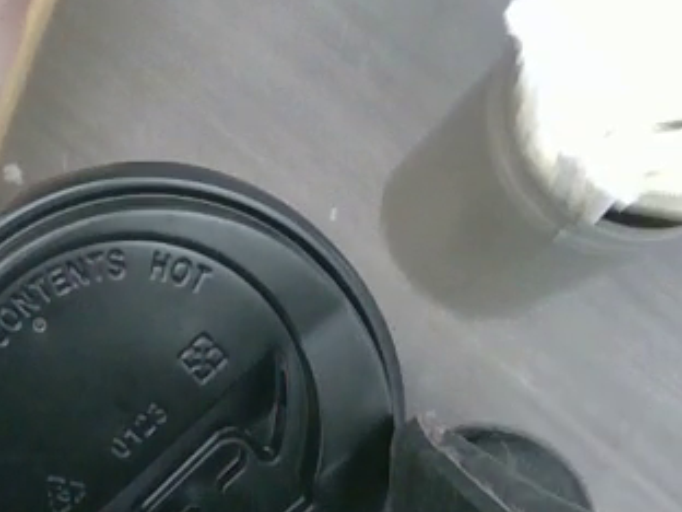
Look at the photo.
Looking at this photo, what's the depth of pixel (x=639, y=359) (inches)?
The depth is 21.5 in.
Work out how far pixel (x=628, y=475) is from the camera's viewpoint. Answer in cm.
It's 52.7 cm away.
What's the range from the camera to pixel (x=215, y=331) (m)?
I'd say 0.147 m.
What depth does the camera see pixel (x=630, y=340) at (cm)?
Estimated at 54.7 cm.
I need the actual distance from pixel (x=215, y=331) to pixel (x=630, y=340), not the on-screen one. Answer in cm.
About 43.8 cm, straight-line.
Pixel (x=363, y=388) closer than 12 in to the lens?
Yes.
